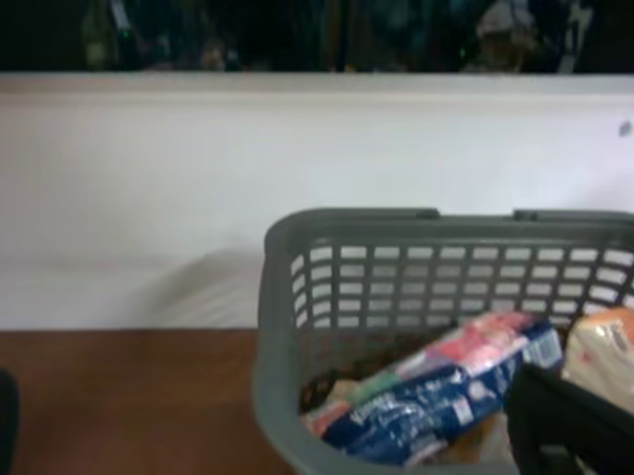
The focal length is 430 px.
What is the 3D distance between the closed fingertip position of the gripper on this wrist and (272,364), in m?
0.171

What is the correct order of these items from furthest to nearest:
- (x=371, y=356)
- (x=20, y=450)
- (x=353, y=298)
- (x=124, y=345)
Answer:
(x=124, y=345) > (x=371, y=356) > (x=353, y=298) > (x=20, y=450)

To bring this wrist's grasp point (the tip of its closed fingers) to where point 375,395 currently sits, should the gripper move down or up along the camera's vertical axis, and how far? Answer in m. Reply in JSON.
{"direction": "down", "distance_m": 0.113}

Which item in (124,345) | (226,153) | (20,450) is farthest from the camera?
(124,345)

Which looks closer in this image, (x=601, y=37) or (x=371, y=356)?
(x=371, y=356)

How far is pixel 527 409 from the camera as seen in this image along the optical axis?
0.095 m

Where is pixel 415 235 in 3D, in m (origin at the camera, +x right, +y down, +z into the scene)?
(0.103, -0.002, 0.462)

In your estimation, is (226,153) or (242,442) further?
(226,153)

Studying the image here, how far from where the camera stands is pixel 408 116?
1.845ft

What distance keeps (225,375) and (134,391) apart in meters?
0.125

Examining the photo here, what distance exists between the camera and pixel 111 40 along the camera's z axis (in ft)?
1.742

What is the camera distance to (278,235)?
0.404 m

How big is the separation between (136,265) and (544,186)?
1.977ft

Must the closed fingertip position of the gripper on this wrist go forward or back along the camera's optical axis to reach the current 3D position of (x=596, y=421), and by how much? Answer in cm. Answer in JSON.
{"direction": "back", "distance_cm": 1.7}

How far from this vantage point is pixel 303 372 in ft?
1.659

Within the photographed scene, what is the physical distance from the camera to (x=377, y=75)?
0.562 metres

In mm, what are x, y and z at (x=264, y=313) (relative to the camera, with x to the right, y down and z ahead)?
(-37, 54, 303)

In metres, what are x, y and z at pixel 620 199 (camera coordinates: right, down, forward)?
(0.440, -0.055, 0.648)

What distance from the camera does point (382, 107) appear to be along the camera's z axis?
55.4 centimetres

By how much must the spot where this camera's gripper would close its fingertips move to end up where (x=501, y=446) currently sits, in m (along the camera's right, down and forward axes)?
(0.165, 0.147, 0.282)

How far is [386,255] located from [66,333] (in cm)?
52.5

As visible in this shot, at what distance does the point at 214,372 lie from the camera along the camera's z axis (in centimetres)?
61.0

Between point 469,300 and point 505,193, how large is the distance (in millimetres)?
204

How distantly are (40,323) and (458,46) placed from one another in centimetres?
74.5

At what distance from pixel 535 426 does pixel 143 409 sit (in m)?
0.562

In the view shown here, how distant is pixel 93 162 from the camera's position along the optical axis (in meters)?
0.547

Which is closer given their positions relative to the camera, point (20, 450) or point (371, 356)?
point (20, 450)
